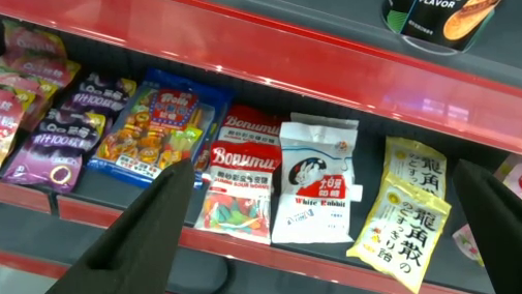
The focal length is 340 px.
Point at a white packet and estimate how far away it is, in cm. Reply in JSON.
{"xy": [312, 222], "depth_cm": 58.3}
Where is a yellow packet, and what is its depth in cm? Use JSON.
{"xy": [402, 230], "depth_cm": 60.6}
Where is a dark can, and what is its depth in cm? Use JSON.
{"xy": [440, 20], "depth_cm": 20.0}
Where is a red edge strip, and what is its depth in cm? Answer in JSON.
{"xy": [36, 266], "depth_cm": 89.0}
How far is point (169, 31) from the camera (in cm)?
26.9
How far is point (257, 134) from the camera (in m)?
0.645
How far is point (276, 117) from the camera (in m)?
0.686
